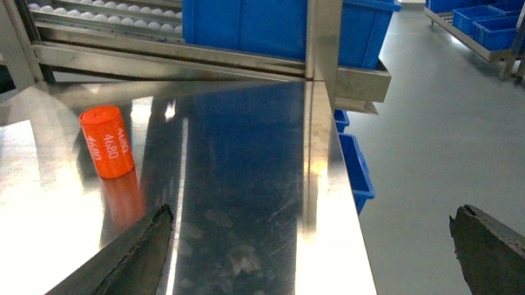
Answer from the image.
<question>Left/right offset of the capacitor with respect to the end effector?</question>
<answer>22.0 centimetres left</answer>
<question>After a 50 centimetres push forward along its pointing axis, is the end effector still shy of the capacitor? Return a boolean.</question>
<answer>false</answer>
